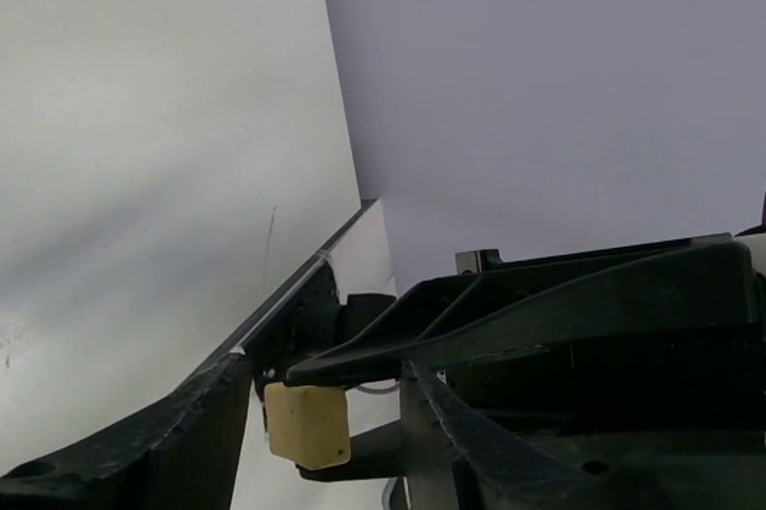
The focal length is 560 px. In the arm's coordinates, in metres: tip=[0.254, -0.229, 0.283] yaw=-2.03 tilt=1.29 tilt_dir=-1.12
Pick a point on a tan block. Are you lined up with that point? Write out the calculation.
Tan block: pixel (308, 424)
Where the gripper would land if lowered straight down: (320, 368)
Gap right in the picture ≈ -0.007 m
Gap up in the picture ≈ -0.013 m
Picture right, in the arm's axes = (cos(yaw), sin(yaw)) = (cos(-2.03), sin(-2.03)) = (-0.443, -0.896)
Picture up, in the arm's axes = (-sin(yaw), cos(yaw)) = (0.896, -0.443)
Move = gap right * picture right + gap up * picture up = -0.007 * (-0.443, -0.896) + (-0.013) * (0.896, -0.443) = (-0.009, 0.012) m
New position = tip + move = (0.254, -0.229) + (-0.009, 0.012) = (0.245, -0.217) m
Length of the move = sqrt((-0.009)^2 + 0.012^2) = 0.015 m
Lined up (within 0.02 m)? 0.015 < 0.02, so yes
